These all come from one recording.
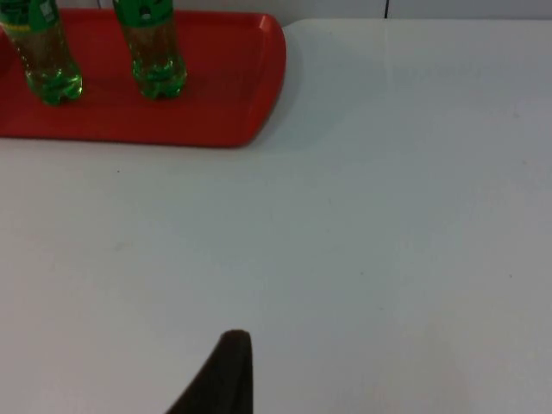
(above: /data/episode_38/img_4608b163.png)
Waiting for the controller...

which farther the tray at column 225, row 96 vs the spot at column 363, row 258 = the tray at column 225, row 96
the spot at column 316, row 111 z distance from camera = 605mm
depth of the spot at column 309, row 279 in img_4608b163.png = 461mm
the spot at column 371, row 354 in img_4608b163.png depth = 416mm
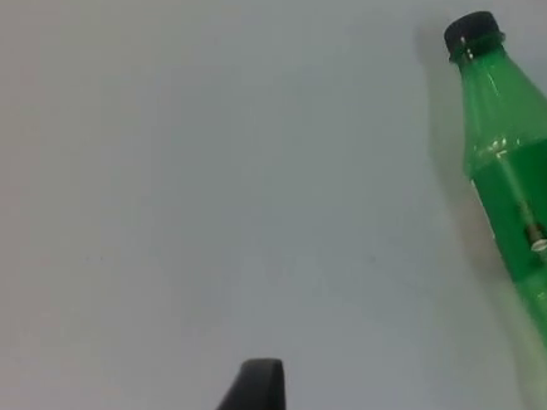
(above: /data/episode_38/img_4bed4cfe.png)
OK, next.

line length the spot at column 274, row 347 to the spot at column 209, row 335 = 34mm
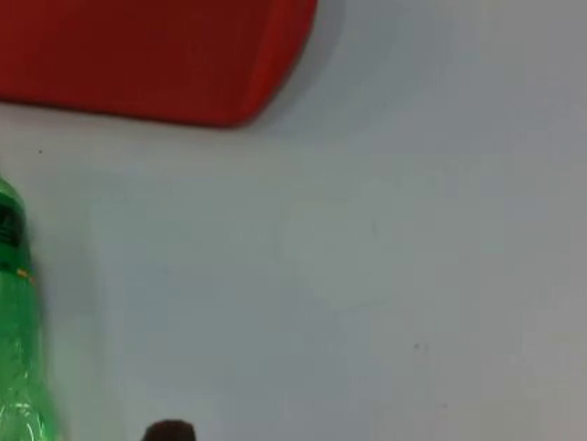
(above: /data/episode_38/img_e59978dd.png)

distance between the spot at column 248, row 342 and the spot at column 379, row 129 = 193mm
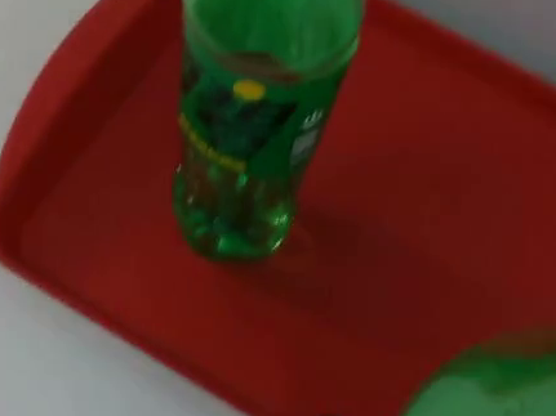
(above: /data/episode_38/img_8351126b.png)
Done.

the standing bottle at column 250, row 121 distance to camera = 289mm
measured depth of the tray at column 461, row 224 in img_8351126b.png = 449mm
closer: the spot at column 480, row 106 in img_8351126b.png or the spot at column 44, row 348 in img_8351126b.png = the spot at column 44, row 348 in img_8351126b.png
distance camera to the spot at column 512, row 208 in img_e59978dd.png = 537mm
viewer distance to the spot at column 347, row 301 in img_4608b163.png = 446mm
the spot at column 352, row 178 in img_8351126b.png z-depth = 453mm
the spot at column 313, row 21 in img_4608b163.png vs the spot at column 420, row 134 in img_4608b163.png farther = the spot at column 313, row 21 in img_4608b163.png
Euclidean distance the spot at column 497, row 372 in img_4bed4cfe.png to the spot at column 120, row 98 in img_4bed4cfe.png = 248mm
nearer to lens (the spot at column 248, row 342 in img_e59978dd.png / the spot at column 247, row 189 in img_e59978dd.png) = the spot at column 248, row 342 in img_e59978dd.png
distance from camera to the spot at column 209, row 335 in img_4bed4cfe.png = 389mm
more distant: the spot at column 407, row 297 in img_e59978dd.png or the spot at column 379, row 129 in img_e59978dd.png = the spot at column 379, row 129 in img_e59978dd.png
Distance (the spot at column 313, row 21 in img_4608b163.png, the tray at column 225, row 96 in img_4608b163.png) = 198mm
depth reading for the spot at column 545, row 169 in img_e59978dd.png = 561mm
